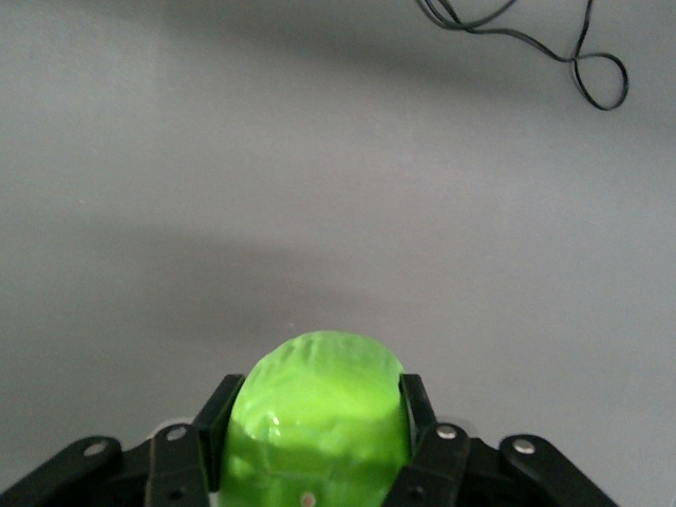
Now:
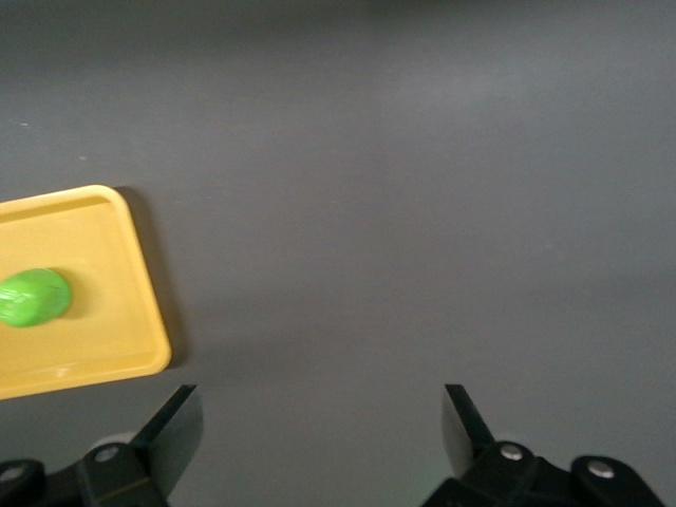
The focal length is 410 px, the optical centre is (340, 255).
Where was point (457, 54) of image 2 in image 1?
[249, 105]
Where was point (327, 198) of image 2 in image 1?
[77, 200]
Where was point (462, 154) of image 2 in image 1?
[227, 207]
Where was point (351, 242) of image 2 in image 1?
[90, 254]
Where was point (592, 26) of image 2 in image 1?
[390, 130]
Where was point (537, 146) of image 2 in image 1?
[305, 227]
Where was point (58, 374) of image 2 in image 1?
out of view
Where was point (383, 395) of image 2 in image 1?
[87, 420]
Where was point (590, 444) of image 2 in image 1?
out of view
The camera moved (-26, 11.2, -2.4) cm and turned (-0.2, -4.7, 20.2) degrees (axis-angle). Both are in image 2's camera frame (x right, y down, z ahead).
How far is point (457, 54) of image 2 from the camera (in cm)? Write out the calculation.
Same point in image 1: (249, 105)
Lens distortion: small
Without the rotation = (249, 105) rotated by (0.2, 4.7, -20.2) degrees = (238, 140)
Parallax in x = 238 - 457 = -219 px
Pixels from centre = 238 - 340 = -102 px
Depth = (focal length * move right - pixels from centre * move ahead) / parallax = (410 * (-26) - (-102) * (-2.4)) / (-219) = (-10660 - 244.8) / (-219) = -10904.8 / (-219) = 49.8 cm
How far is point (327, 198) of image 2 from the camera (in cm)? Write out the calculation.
Same point in image 1: (77, 200)
Lens distortion: small
Without the rotation = (77, 200) rotated by (0.2, 4.7, -20.2) degrees = (119, 285)
Parallax in x = 119 - 327 = -208 px
Pixels from centre = 119 - 340 = -221 px
Depth = (focal length * move right - pixels from centre * move ahead) / parallax = (410 * (-26) - (-221) * (-2.4)) / (-208) = (-10660 - 530.4) / (-208) = -11190.4 / (-208) = 53.8 cm
